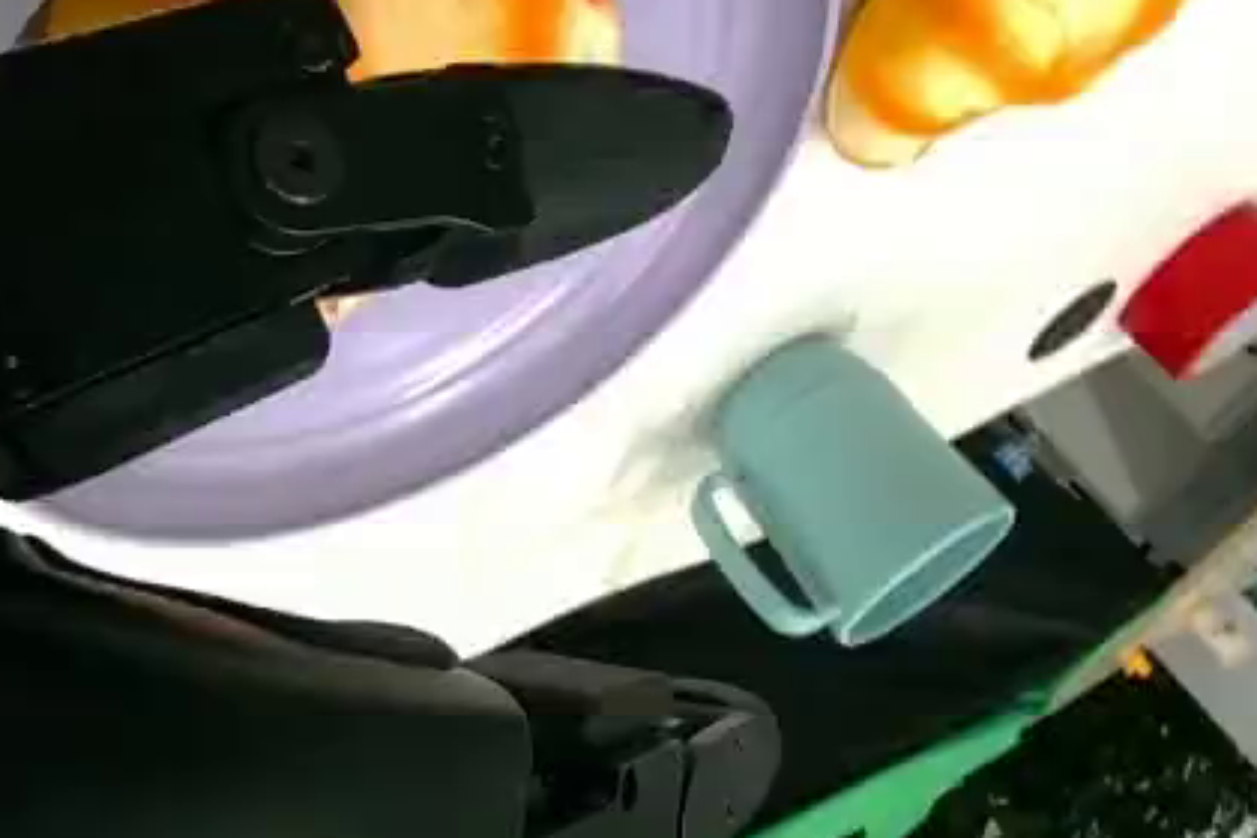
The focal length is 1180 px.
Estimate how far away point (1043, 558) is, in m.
0.972
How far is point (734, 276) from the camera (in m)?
0.376
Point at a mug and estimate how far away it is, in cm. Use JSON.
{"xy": [875, 516], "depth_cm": 40.8}
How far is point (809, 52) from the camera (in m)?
0.258
